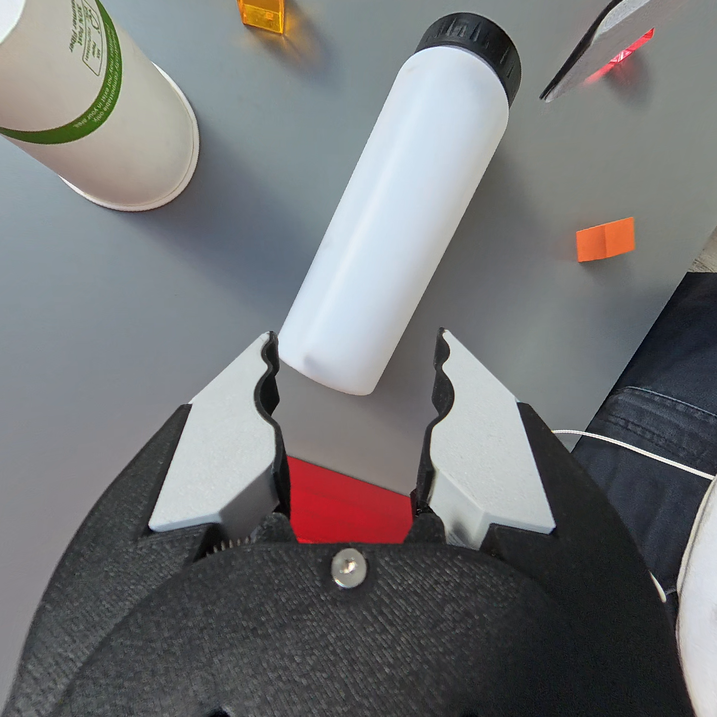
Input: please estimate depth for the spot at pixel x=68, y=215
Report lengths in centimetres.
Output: 19.1 centimetres
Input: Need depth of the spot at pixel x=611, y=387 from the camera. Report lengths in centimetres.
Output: 29.3 centimetres
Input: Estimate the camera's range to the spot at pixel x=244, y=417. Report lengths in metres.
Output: 0.086 metres
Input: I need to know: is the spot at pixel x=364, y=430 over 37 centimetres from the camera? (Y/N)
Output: N
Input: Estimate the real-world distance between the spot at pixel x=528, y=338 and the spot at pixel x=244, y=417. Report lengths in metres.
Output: 0.261 metres
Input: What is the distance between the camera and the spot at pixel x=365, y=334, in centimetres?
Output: 16.6 centimetres
